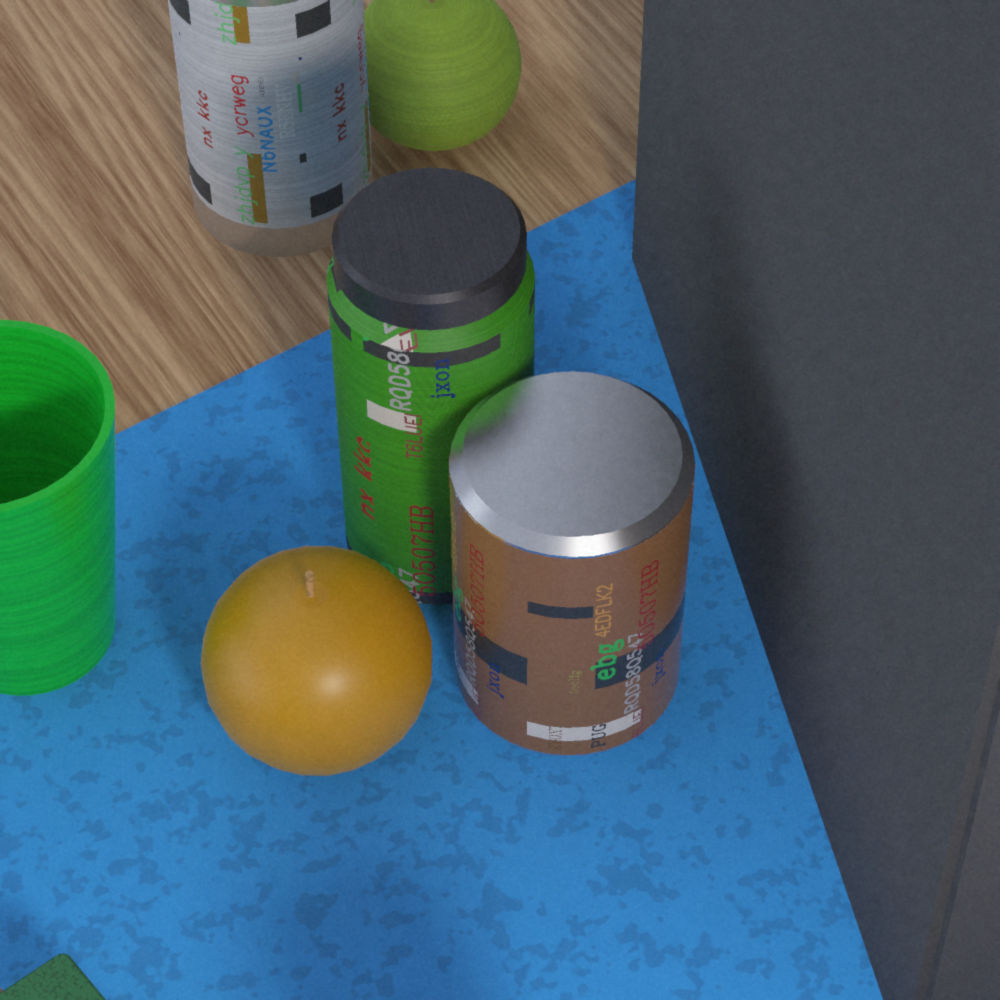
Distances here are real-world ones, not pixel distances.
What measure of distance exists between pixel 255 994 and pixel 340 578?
0.423 feet

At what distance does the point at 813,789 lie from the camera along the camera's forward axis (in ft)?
2.80

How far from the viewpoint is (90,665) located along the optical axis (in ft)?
2.90

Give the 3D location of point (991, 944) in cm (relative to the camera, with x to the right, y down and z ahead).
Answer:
(13.7, 12.4, 74.6)

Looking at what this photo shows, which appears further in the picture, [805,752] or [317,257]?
[317,257]

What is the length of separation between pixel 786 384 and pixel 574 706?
4.82 inches

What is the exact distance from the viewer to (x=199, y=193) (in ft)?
3.31

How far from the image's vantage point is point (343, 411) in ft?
2.78

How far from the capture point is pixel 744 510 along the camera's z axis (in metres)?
0.89

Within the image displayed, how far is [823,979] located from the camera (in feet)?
2.66

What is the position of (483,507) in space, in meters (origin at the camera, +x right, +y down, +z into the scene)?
(-0.005, 0.002, 0.788)

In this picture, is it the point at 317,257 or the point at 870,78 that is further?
the point at 317,257

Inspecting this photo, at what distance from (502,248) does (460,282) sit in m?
0.02

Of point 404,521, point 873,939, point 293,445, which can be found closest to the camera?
point 873,939

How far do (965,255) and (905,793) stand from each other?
0.19 m

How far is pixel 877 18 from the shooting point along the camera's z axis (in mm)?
653

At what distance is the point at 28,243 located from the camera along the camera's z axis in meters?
1.02
